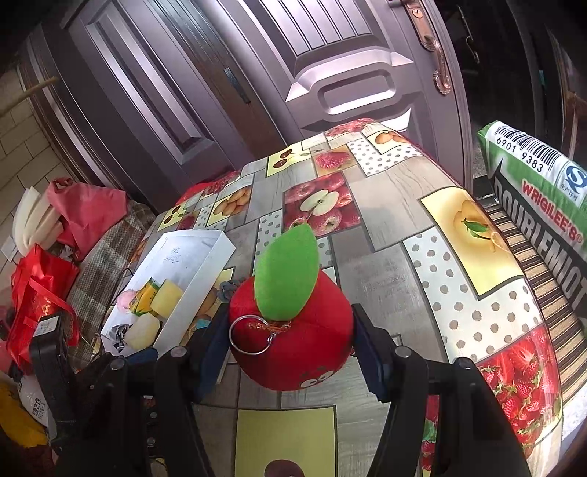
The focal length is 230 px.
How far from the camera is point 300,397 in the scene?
0.589 ft

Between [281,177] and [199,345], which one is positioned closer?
[199,345]

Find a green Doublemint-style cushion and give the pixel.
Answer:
(542, 191)

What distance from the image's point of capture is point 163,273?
447 millimetres

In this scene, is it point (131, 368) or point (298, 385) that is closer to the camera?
point (131, 368)

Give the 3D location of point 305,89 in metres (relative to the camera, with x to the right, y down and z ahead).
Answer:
(0.051, -0.570, 0.664)

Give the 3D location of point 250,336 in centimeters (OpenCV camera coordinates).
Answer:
(-1.8, 3.9, 9.6)

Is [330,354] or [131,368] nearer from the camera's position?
[131,368]

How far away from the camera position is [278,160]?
22.33 inches

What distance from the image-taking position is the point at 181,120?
29.16 inches

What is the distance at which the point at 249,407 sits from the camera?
18.8cm

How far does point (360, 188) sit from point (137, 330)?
1.370ft

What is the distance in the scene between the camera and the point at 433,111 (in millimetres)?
638

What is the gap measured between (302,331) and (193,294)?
0.265 meters

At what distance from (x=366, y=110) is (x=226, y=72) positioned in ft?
1.665

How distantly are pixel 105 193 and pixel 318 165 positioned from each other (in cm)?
76.8

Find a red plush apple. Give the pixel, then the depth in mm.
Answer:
(293,334), 94 mm

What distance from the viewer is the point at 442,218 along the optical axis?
8.91 inches

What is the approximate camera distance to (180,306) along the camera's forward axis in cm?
28.9
